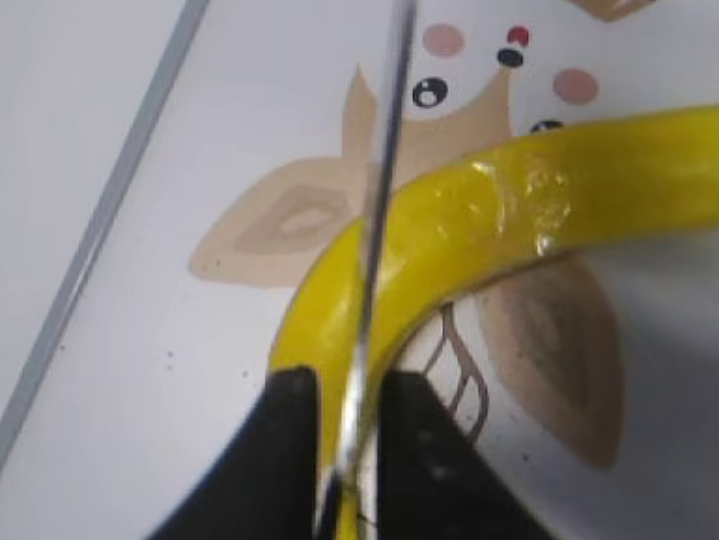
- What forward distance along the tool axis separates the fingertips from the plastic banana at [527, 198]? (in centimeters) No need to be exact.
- 13 cm
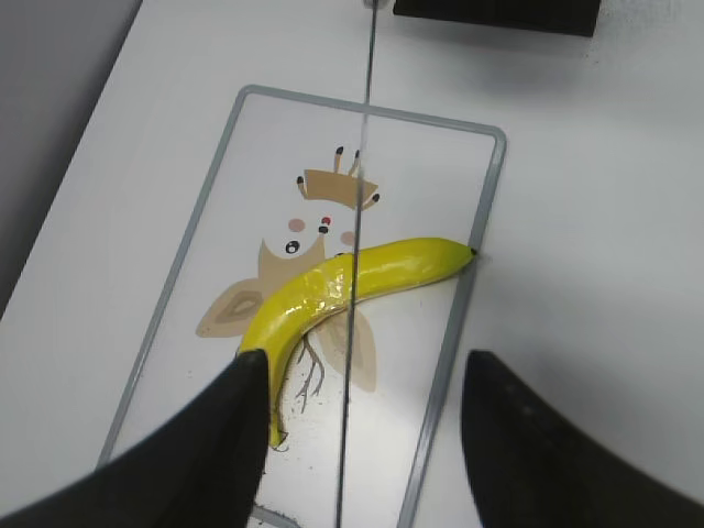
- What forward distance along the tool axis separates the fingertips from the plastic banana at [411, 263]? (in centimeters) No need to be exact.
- 22 cm
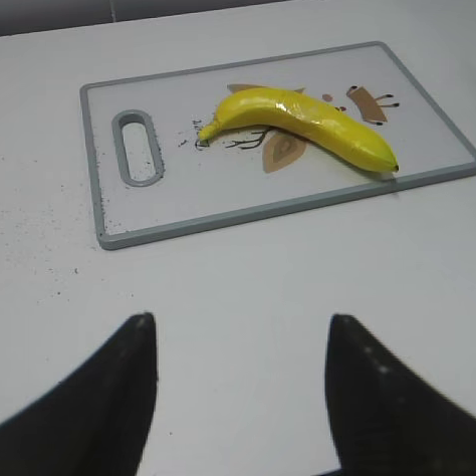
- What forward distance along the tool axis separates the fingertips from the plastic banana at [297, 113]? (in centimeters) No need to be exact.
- 37 cm
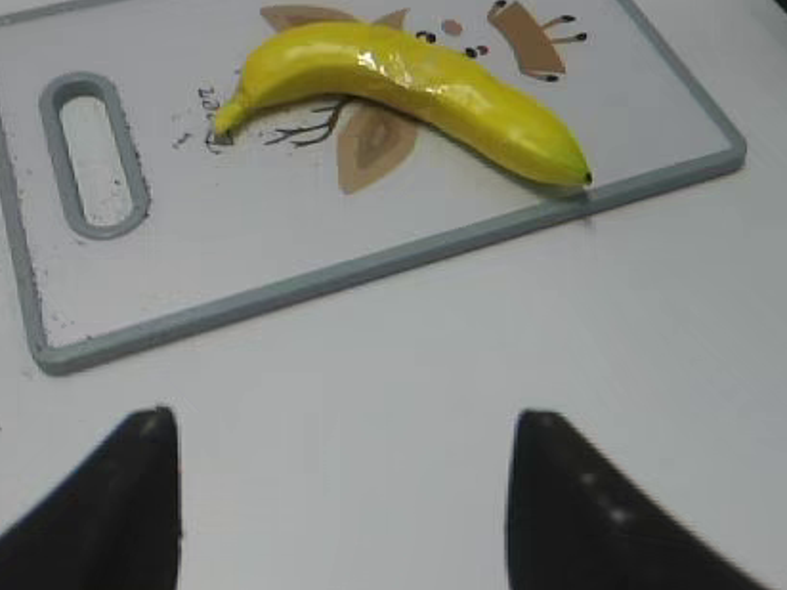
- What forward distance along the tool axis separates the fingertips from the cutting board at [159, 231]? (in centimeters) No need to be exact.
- 32 cm
